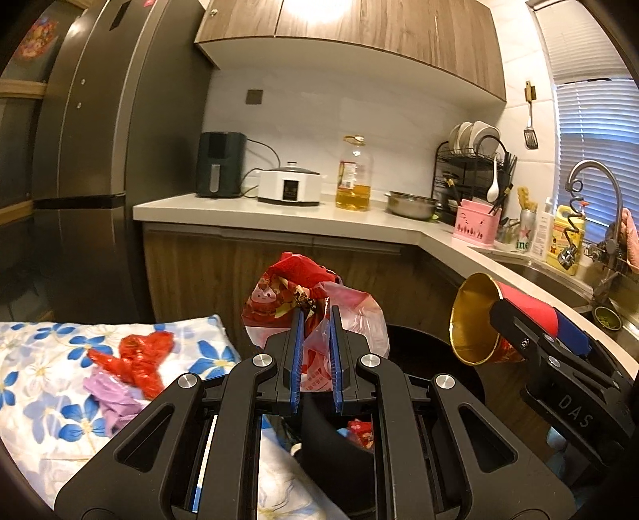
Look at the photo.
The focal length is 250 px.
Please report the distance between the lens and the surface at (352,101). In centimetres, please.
The camera is 110.1 cm from the surface at (352,101).
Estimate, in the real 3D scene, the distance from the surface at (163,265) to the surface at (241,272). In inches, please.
Close to 12.0 in.
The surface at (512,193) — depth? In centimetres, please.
Looks like 85.3 cm.
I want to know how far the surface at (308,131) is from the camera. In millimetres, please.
Roughly 1143 mm from the viewpoint.
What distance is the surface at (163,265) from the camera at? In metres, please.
Depth: 0.745 m.
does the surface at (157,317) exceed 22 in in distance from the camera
yes
